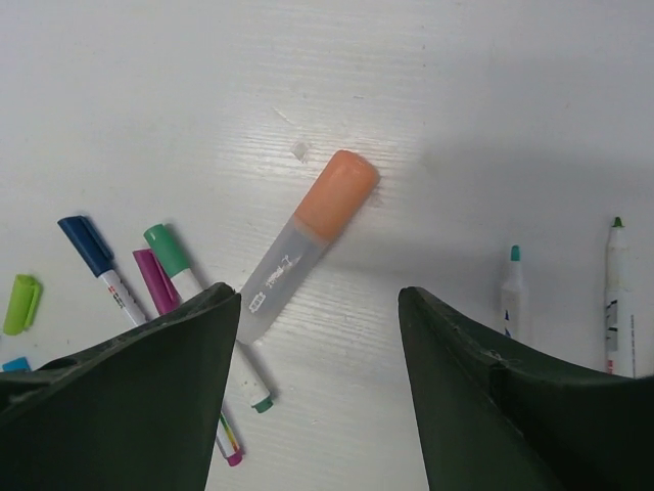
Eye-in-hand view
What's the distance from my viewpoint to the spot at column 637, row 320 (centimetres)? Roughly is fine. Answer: 19 cm
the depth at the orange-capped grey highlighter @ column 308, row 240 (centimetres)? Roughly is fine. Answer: 20 cm
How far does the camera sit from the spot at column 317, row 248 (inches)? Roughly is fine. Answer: 8 in
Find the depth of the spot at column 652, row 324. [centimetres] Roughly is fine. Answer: 18 cm
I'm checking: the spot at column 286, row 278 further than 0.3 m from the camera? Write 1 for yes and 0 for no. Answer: 0
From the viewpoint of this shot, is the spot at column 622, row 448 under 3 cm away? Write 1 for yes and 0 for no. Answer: 0
